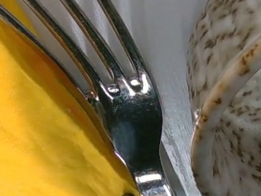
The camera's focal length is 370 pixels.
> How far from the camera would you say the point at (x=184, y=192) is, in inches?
About 5.6in.
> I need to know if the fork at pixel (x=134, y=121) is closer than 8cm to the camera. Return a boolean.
False
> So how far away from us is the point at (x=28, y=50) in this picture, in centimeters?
10.2cm, roughly.
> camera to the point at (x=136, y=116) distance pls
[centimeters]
I'd estimate 11.5cm.
